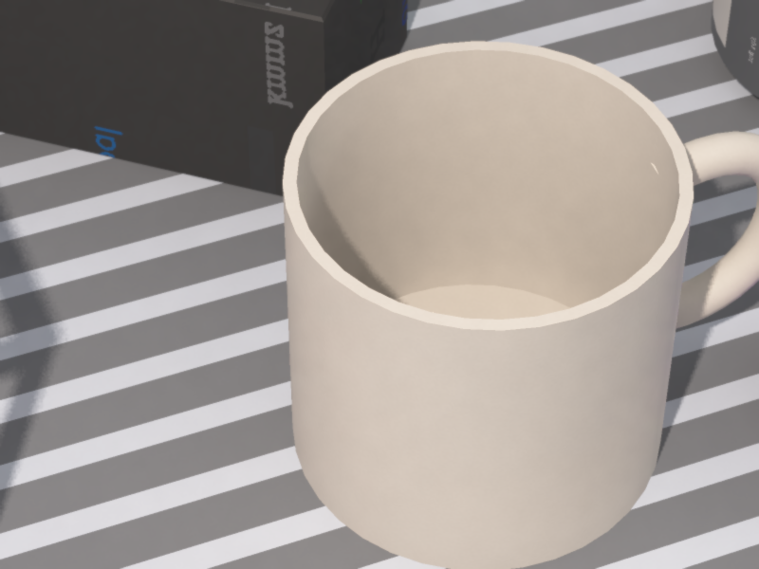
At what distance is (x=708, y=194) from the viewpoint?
0.638m

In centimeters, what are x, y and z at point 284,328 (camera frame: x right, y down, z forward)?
(-2.4, 1.1, 60.6)

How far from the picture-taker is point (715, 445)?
0.580m

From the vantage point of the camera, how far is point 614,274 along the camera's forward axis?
1.913 ft

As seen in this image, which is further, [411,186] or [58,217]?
[58,217]

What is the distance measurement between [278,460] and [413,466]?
5.5cm

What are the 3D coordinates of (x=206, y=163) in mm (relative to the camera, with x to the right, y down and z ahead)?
(-46, -32, 636)

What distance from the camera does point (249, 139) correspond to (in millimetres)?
625

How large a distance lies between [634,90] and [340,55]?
9.6cm

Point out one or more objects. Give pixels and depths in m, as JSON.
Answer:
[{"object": "mug", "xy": [491, 235], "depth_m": 0.597}]

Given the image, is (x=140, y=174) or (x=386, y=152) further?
(x=140, y=174)

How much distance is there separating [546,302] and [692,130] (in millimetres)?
80

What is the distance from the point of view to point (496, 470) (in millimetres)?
528

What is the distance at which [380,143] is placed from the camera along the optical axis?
1.851 ft

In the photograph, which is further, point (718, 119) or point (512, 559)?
point (718, 119)

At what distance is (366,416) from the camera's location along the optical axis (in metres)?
0.528

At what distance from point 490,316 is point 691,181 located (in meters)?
0.094

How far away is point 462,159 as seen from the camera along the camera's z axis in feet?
1.895
